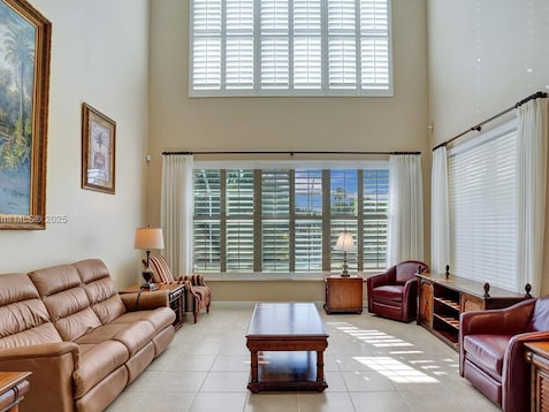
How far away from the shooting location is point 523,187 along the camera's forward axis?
3.61 metres

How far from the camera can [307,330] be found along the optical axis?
325cm

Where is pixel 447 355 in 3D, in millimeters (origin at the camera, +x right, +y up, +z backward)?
(1920, -1657, -3944)

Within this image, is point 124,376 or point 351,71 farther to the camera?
point 351,71

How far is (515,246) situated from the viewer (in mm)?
3890

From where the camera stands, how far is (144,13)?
655 cm

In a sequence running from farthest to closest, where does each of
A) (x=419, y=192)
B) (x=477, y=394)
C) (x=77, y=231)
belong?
(x=419, y=192) → (x=77, y=231) → (x=477, y=394)

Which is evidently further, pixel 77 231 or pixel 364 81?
pixel 364 81

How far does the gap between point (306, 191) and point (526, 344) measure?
4.44 m

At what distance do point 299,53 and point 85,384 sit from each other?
607cm

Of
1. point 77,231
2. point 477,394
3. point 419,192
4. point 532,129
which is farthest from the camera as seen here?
point 419,192

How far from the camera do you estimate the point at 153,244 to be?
5.11 meters

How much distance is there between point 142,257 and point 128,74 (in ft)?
9.46

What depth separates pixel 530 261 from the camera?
344 centimetres

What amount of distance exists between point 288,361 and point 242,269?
2995mm

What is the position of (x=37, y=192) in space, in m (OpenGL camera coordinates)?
(-2.19, 0.12, -3.49)

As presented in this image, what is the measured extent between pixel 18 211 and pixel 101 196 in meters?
1.63

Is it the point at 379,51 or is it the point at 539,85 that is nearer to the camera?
the point at 539,85

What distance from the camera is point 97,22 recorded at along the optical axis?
4800 millimetres

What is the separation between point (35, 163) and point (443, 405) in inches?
161

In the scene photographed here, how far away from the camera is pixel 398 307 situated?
5.41 m

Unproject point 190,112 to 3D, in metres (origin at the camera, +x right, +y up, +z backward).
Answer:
(-1.49, 1.67, -6.69)

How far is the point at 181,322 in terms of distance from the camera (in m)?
5.22
